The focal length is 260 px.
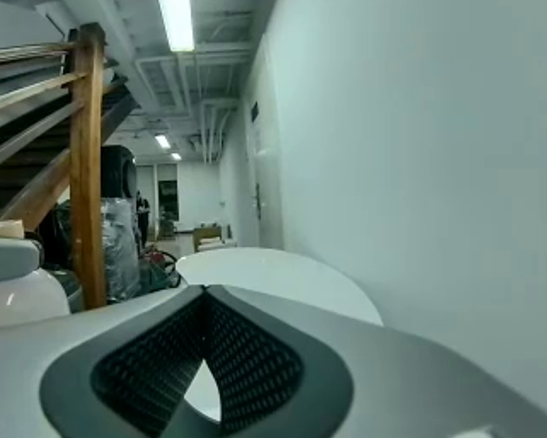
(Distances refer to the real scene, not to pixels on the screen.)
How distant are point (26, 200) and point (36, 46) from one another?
2.325 ft

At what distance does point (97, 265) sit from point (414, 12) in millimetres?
1808

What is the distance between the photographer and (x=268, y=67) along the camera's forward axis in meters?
1.433

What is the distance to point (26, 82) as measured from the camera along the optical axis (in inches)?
67.97

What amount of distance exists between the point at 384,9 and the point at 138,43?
2.148m

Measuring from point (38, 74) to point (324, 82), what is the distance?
330.1cm

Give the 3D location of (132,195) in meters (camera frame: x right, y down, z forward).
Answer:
(-1.595, -0.231, 2.615)

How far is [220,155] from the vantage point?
12.636ft

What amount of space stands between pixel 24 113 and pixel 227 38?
7.486 feet

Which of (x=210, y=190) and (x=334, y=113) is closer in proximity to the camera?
(x=334, y=113)

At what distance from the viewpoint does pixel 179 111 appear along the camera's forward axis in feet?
9.311

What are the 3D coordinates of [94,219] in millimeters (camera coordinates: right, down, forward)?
(-1047, 38, 1294)

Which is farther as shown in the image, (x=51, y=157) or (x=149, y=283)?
(x=149, y=283)

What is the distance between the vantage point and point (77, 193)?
1218 millimetres

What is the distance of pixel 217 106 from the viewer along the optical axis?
2767 millimetres

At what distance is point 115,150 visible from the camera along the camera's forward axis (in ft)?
7.444

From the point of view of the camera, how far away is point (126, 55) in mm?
1562

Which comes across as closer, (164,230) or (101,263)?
(101,263)

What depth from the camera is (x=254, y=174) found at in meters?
2.304

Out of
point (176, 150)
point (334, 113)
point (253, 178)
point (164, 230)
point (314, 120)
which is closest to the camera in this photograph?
point (334, 113)

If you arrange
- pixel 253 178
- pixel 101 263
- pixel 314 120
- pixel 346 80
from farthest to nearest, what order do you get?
pixel 253 178 → pixel 101 263 → pixel 314 120 → pixel 346 80

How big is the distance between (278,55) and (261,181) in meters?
1.021

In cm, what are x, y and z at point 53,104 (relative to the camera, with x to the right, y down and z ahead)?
(-236.9, -117.9, 194.2)
